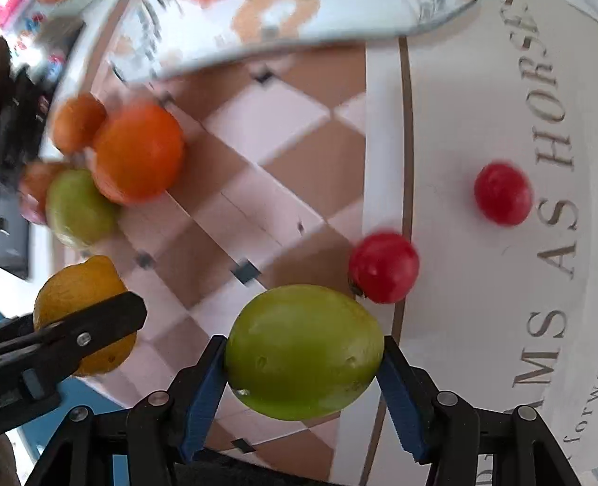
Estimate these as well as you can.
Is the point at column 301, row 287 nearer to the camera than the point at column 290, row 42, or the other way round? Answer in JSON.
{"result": "point at column 301, row 287"}
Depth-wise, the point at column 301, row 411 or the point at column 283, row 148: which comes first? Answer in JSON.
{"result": "point at column 301, row 411"}
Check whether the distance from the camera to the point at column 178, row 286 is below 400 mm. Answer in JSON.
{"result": true}
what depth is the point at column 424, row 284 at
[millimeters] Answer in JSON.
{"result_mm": 130}
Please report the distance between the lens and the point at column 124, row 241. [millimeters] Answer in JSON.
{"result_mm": 189}
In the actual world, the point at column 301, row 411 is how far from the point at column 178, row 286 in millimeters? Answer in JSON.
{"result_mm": 117}
